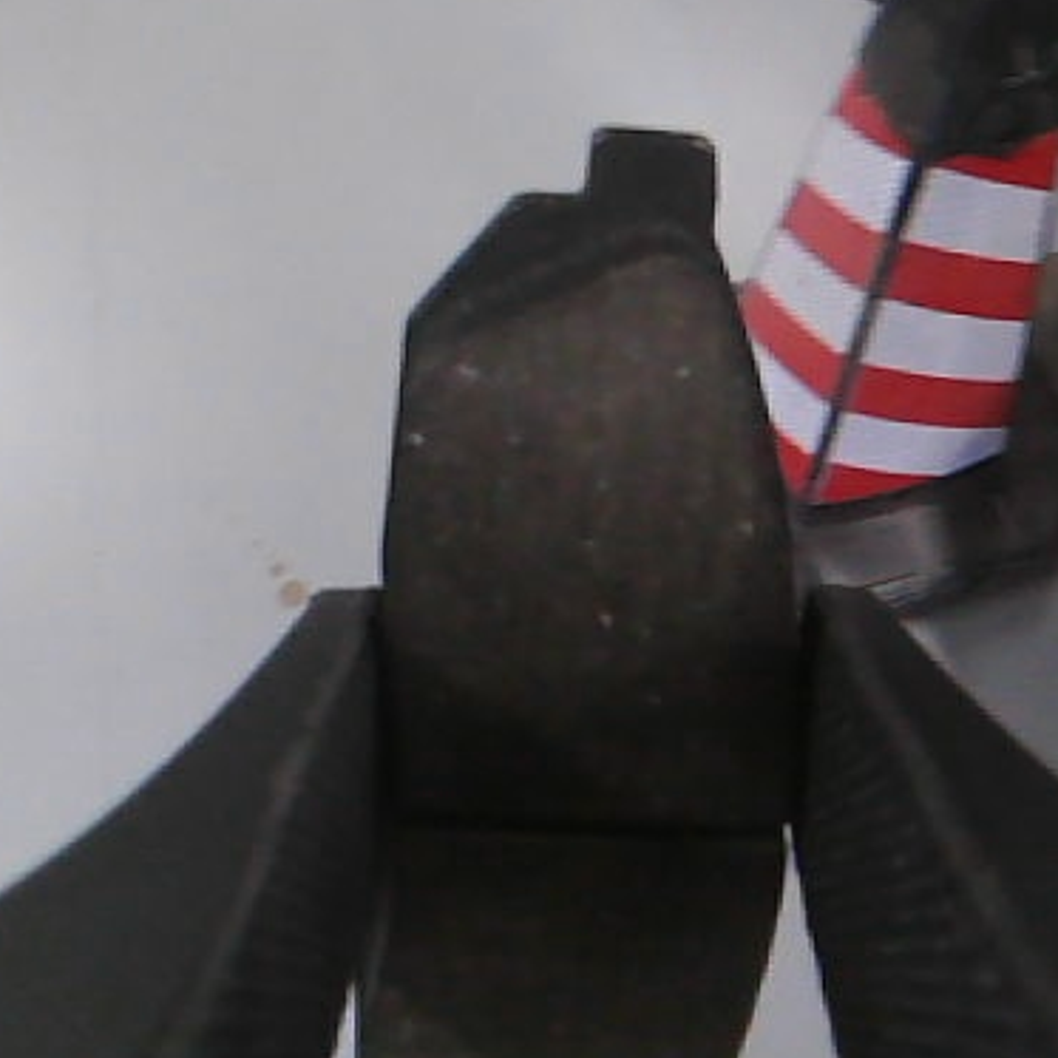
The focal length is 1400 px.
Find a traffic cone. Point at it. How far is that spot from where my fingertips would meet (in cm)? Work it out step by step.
Where the fingertips would meet: pixel (593, 697), depth ≈ 12.0 cm
Traffic cone: pixel (892, 287), depth ≈ 100.2 cm
Forward = object depth - fingertip depth = 100.2 - 12.0 = 88.2 cm
Right of the fingertips ≈ 21.4 cm
Down from the fingertips ≈ -7.2 cm
Distance = √(forward² + right² + down²) = √(88.2² + 21.4² + (-7.2)²) = 91.0 cm
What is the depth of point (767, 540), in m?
0.125
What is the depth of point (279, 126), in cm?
159.3
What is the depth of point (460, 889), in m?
0.127
